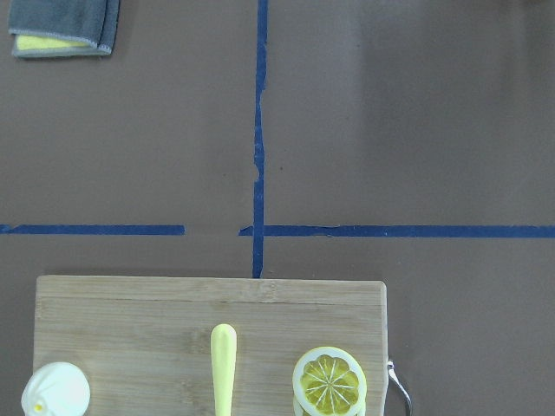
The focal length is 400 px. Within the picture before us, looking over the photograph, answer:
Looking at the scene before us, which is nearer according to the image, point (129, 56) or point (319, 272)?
point (319, 272)

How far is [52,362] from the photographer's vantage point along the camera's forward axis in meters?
0.384

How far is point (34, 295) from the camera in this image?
411mm

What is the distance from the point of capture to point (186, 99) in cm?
39.3

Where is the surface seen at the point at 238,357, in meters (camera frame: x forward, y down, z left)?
(0.350, 0.132, 0.034)

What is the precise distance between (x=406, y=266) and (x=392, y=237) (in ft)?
0.091

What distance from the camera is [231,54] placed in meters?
0.388

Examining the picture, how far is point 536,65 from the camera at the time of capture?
33.5 centimetres

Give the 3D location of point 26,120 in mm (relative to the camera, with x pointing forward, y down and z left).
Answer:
(427, -93, 269)

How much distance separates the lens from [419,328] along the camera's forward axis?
0.339m

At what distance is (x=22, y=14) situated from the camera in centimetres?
41.4

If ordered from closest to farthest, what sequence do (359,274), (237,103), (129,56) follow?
(359,274) < (237,103) < (129,56)

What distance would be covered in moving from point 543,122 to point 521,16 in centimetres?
9.5

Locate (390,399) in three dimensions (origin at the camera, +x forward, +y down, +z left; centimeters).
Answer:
(33.7, 16.3, -9.5)

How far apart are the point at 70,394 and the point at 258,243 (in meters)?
0.214

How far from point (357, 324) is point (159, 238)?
202mm

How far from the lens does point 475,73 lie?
0.344 metres

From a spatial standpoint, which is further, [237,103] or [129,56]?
[129,56]

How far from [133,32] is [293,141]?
0.670 ft

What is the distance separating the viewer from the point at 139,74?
405 mm

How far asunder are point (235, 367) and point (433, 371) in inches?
6.61

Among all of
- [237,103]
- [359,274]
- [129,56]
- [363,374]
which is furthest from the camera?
[129,56]

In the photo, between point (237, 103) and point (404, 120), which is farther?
point (237, 103)
